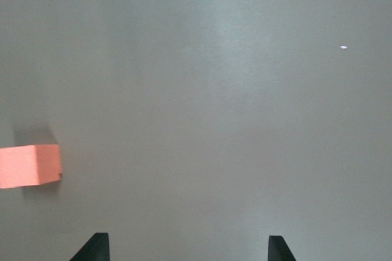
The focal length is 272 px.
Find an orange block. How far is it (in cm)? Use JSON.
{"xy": [28, 165], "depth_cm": 39.9}
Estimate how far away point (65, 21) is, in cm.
44.5
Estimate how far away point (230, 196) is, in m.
0.43
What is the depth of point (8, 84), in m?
0.46
